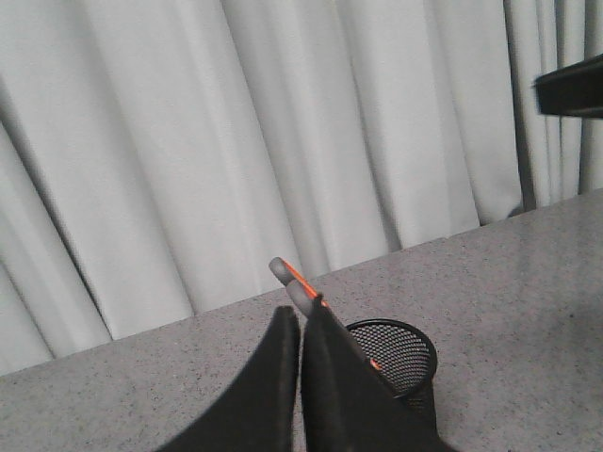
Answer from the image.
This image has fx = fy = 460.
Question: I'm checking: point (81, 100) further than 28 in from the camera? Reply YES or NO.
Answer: NO

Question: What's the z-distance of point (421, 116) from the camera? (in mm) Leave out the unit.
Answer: 623

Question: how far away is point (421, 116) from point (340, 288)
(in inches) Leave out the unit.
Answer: 10

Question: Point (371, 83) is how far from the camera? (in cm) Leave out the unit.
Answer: 62

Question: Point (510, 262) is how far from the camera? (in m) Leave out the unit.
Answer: 0.62

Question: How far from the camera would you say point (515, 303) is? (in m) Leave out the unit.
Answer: 0.54

